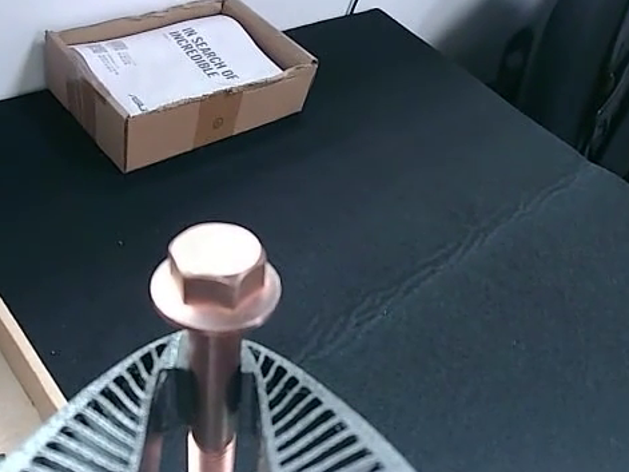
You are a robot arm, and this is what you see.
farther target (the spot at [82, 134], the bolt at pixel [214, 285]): the spot at [82, 134]
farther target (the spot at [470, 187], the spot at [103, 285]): the spot at [470, 187]
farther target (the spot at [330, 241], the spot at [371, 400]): the spot at [330, 241]
